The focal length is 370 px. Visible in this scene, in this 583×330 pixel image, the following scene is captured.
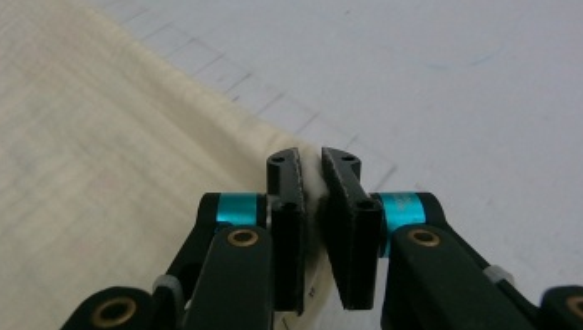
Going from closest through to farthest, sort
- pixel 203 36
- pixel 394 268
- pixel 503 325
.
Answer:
pixel 503 325
pixel 394 268
pixel 203 36

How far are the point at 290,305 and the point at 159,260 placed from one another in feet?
0.187

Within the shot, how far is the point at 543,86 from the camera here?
17.5 cm

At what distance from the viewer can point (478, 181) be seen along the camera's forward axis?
14.3cm

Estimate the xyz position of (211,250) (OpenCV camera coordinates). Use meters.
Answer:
(-0.014, 0.015, 0.065)

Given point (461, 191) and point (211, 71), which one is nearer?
point (461, 191)

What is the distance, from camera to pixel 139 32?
0.184 metres

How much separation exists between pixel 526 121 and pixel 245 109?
0.399 ft

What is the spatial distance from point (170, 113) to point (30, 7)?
0.124 m

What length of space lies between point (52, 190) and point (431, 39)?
187 millimetres

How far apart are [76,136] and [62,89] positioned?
0.101ft

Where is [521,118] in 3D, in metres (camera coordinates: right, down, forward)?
(0.100, -0.020, 0.163)

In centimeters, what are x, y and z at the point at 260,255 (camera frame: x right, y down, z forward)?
(-0.5, 1.6, 6.3)

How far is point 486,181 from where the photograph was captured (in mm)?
143

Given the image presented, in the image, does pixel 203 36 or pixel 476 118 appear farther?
pixel 203 36

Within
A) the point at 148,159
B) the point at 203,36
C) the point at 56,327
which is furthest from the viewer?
the point at 203,36

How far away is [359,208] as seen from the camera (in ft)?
0.253

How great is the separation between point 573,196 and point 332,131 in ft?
0.306

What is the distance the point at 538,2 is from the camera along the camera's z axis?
0.216 meters

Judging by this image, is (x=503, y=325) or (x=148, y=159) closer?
(x=503, y=325)

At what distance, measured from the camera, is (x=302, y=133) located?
15.1 centimetres

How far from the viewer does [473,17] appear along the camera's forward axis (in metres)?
0.205

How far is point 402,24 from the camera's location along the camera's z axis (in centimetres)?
19.8
